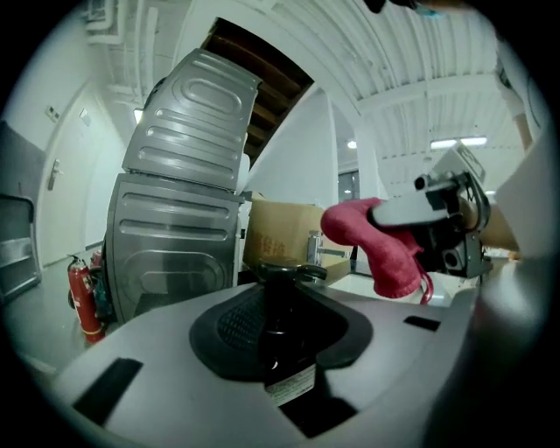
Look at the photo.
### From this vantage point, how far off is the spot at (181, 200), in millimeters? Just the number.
420

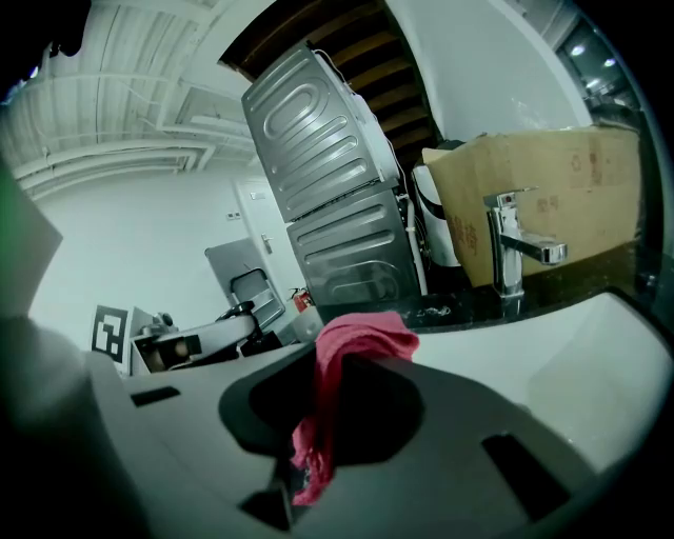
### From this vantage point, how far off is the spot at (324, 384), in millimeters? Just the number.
83

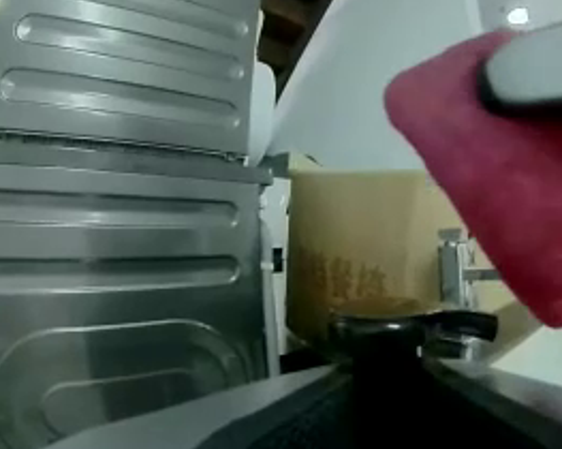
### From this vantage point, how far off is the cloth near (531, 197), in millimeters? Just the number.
73

